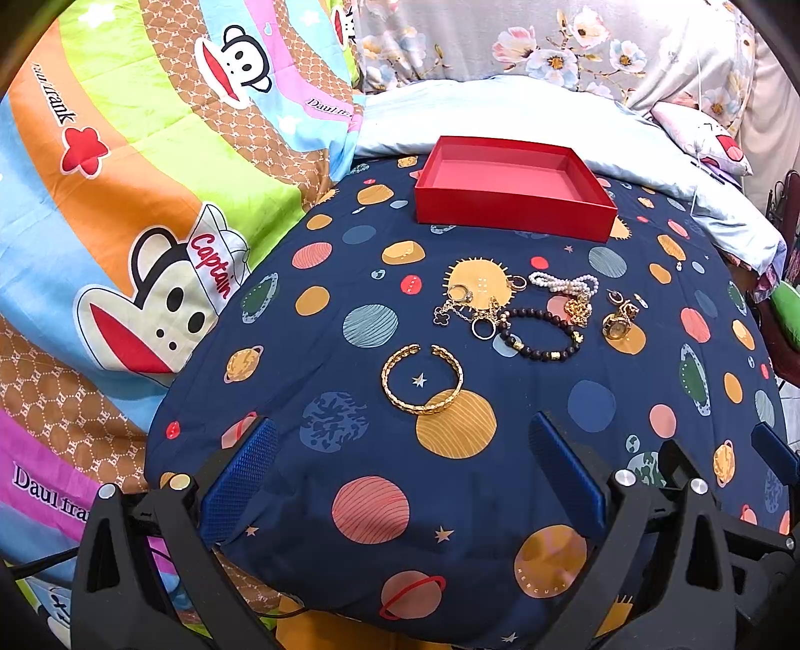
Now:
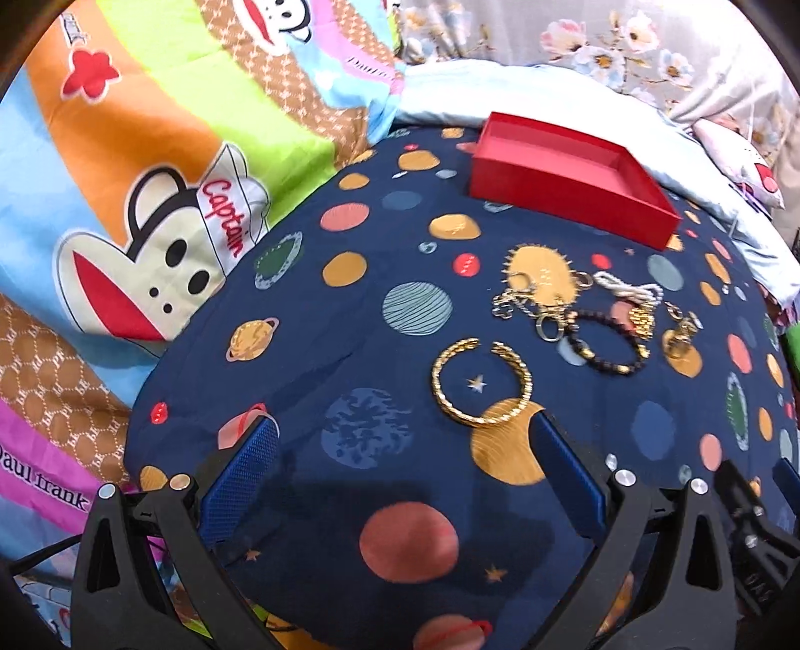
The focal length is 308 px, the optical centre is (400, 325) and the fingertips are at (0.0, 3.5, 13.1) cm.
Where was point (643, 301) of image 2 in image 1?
[579, 292]
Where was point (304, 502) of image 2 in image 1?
[289, 482]
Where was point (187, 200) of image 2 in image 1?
[179, 254]
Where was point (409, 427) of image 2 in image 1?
[366, 418]
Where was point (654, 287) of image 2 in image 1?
[589, 278]
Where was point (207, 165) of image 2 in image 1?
[192, 223]
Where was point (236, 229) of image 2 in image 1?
[222, 275]
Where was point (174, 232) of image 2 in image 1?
[172, 282]
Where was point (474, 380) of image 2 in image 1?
[417, 378]
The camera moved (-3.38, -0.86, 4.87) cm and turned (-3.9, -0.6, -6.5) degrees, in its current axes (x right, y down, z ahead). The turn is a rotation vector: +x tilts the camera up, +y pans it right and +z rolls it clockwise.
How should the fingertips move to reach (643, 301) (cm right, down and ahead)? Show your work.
Same point in image 1: (579, 292)
Lens distortion: too large to triangulate
Depth by eye ≈ 20.3 cm
Right of the camera ≈ 20.9 cm
Down from the camera ≈ -2.0 cm
Offset = (right, down, depth) - fingertips = (20.9, -2.0, 20.3) - (0.0, 3.5, 13.1) = (20.9, -5.5, 7.2) cm
Between the fingers? no
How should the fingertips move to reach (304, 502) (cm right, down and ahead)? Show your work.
Same point in image 1: (289, 482)
Lens distortion: large, but it has little effect on this depth
Without the rotation = (289, 482) rotated by (3.9, 0.6, 6.5) degrees = (281, 443)
Disparity in y = 443 - 502 = -59 px
Pixels from centre = 443 - 325 = 118 px
Depth = (focal length * move down - pixels from centre * move ahead) / disparity = (308 * (-0.86) - 118 * 4.87) / (-59) = (-264.88 - 574.66) / (-59) = -839.54 / (-59) = 14.2 cm
Right of the camera ≈ -5.2 cm
Down from the camera ≈ 9.7 cm
Offset = (right, down, depth) - fingertips = (-5.2, 9.7, 14.2) - (0.0, 3.5, 13.1) = (-5.2, 6.2, 1.1) cm
Between the fingers? no
